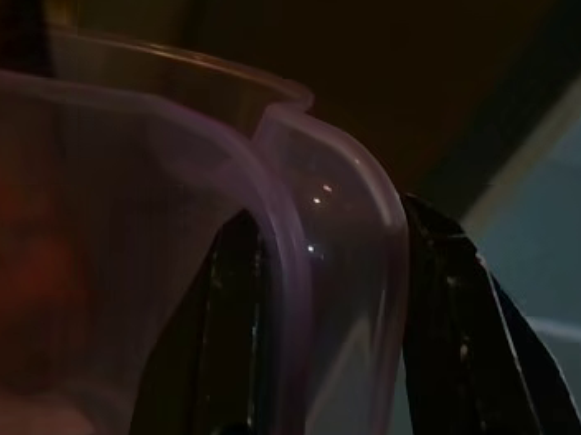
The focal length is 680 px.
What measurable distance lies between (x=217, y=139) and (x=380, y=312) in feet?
0.111

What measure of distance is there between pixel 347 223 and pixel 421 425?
28 millimetres

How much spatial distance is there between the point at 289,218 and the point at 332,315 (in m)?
0.016

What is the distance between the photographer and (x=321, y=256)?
0.094m

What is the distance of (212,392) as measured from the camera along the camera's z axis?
69mm

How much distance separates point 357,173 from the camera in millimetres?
94

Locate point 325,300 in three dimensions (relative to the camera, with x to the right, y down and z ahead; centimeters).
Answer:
(0.5, 1.1, 9.4)

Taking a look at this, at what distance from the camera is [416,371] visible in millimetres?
87

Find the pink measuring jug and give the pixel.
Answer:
(10, 308)

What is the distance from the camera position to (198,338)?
74 mm

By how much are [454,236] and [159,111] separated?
0.162ft

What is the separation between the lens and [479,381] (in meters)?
0.070

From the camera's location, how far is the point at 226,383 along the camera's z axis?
0.070m

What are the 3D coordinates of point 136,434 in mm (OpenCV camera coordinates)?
(-15, 21, 68)

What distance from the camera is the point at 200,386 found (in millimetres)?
70
